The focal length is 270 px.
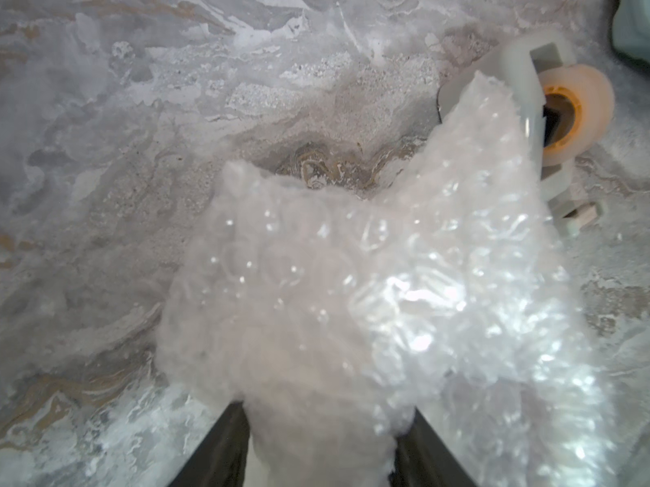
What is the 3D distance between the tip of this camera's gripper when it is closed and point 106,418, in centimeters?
10.2

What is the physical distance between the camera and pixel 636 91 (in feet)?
0.838

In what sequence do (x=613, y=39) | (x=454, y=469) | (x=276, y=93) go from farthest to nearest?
(x=613, y=39)
(x=276, y=93)
(x=454, y=469)

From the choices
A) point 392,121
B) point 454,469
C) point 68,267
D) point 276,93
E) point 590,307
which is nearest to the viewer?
point 454,469

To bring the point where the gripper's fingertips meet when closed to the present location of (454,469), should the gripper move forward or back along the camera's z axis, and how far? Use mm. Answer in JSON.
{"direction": "back", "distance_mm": 34}

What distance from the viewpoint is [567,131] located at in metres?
0.148

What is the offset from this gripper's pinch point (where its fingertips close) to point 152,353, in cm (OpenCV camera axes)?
(-7.9, -0.4, 3.2)

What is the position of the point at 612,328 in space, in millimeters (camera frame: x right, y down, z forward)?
(237, 66, 228)

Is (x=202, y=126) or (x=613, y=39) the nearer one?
(x=202, y=126)

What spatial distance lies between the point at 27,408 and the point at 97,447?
32 mm

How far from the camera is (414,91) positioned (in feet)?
0.593

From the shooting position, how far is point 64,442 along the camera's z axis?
0.114 meters

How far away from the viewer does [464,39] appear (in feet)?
0.644

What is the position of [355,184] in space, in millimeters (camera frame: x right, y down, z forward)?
(18, -33, 164)

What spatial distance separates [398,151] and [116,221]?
0.158 m

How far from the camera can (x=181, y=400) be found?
129mm

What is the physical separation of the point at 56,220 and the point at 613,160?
15.38 inches

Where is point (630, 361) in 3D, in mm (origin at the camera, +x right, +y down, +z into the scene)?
(257, 93, 233)

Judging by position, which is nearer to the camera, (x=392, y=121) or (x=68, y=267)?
(x=68, y=267)

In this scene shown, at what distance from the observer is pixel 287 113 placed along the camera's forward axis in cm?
15.3

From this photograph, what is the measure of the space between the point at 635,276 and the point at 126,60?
0.397 meters

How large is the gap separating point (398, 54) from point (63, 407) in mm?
250

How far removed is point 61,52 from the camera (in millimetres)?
123

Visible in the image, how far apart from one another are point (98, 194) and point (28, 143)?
0.108ft

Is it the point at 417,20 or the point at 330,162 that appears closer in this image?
the point at 330,162

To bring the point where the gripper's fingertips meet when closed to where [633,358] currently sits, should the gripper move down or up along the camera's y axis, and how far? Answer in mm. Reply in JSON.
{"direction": "down", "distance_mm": 39}

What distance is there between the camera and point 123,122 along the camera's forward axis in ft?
0.422
